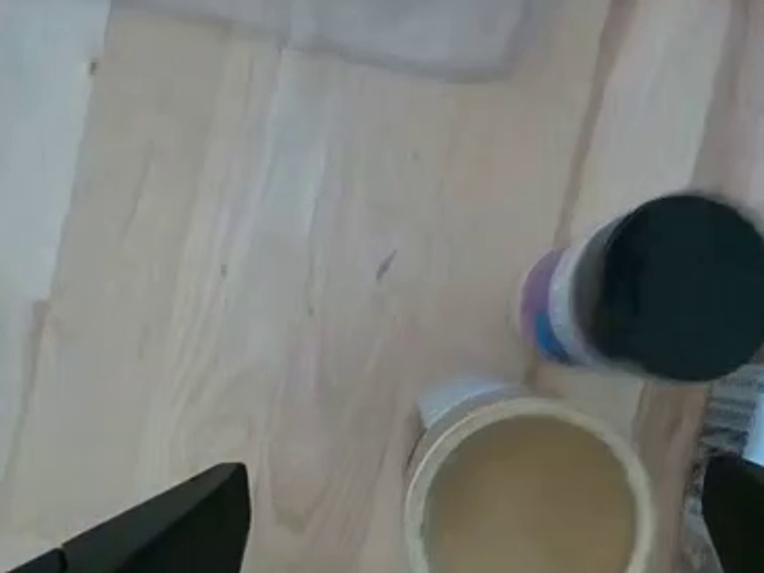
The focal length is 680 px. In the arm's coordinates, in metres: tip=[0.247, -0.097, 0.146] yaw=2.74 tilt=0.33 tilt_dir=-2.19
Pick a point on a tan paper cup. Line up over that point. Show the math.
Tan paper cup: pixel (525, 503)
Going straight down, the gripper lands at: (442, 444)
Offset right in the image ≈ 0.019 m
Offset up in the image ≈ -0.014 m
Image right, in the arm's axes = (cos(yaw), sin(yaw)) = (cos(2.74), sin(2.74)) = (-0.920, 0.391)
Image up, in the arm's axes = (-sin(yaw), cos(yaw)) = (-0.391, -0.920)
Move = offset right * image right + offset up * image up = 0.019 * (-0.920, 0.391) + (-0.014) * (-0.391, -0.920) = (-0.012, 0.020) m
New position = tip + move = (0.247, -0.097) + (-0.012, 0.020) = (0.235, -0.077) m
Distance to move = sqrt((-0.012)^2 + 0.020^2) = 0.023 m
Lined up already (within 0.02 m)? 0.023 >= 0.02, so no
